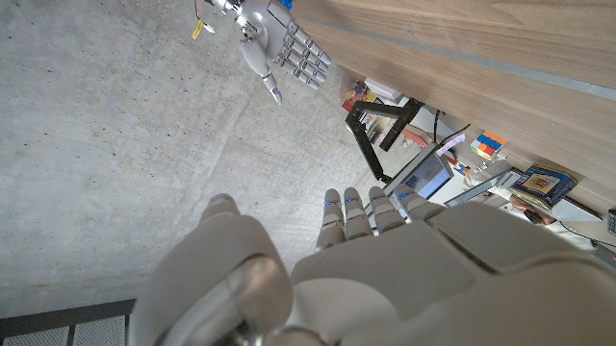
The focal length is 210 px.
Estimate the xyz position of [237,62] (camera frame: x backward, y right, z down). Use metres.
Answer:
(-0.845, -0.284, -0.440)

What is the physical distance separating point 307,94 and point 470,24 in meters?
0.88

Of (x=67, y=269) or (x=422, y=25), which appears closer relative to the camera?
(x=422, y=25)

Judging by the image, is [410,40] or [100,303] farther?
[100,303]

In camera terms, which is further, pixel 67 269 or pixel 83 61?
pixel 67 269

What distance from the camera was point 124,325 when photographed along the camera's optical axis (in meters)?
1.07

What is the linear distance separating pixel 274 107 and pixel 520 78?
89.0cm

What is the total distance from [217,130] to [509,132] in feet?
3.18

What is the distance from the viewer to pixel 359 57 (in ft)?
2.07

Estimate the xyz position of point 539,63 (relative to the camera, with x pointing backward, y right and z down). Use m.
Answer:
(-0.252, 0.272, -0.130)

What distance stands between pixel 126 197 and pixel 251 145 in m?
0.56

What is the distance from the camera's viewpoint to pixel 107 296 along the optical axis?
3.564 ft

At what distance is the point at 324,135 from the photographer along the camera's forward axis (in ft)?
4.25

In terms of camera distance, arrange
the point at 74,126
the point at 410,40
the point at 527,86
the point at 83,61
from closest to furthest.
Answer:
the point at 527,86, the point at 410,40, the point at 83,61, the point at 74,126

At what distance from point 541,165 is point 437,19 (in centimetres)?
53.8

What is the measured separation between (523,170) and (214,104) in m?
1.13

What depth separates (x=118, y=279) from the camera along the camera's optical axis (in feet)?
3.52

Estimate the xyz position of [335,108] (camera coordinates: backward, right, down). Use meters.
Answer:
(-1.233, 0.153, -0.402)

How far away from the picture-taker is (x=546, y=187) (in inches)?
20.90

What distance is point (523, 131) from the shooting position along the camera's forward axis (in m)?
0.40

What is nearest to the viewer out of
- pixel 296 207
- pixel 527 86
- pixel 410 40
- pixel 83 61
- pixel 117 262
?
pixel 527 86

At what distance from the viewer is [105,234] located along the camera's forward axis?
0.93 meters

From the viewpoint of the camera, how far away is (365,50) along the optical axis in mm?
560
